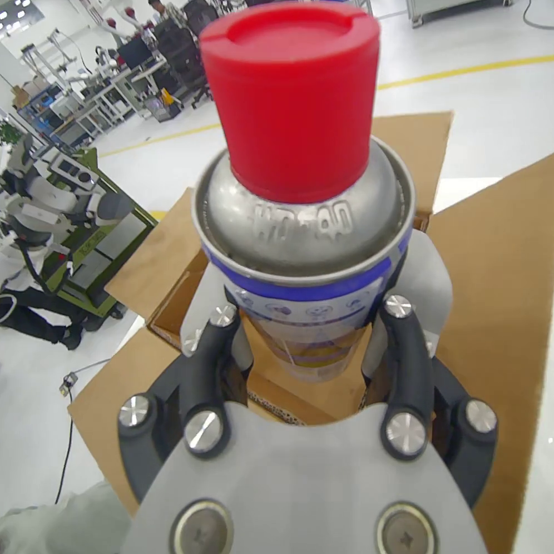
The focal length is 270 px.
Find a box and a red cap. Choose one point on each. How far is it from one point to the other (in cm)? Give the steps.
Box: at (496, 242), depth ≈ 17.9 cm
Red cap: at (291, 72), depth ≈ 4.3 cm
Gap across the image ≈ 13.3 cm
Depth gap = 17.9 − 4.3 = 13.6 cm
Distance = √(gap across the image² + depth gap²) = √(13.3² + 13.6²) = 19.0 cm
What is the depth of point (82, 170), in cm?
42.2
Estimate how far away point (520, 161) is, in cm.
117.3
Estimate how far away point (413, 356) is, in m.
0.073
